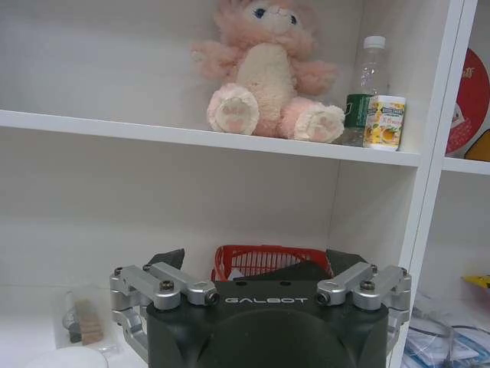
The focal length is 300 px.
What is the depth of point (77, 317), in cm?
50.5
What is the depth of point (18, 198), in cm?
58.2
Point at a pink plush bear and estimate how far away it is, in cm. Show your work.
Location: (259, 63)
Edges: (200, 71), (335, 71)
Span in pixels = 335 − 200 = 135 px
Physical span ≈ 22.8 cm
Distance = focal length × physical span / span in pixels = 300 × 22.8 / 135 = 50.7 cm
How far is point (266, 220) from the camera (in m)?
0.652
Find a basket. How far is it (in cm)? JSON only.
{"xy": [253, 260], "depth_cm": 65.1}
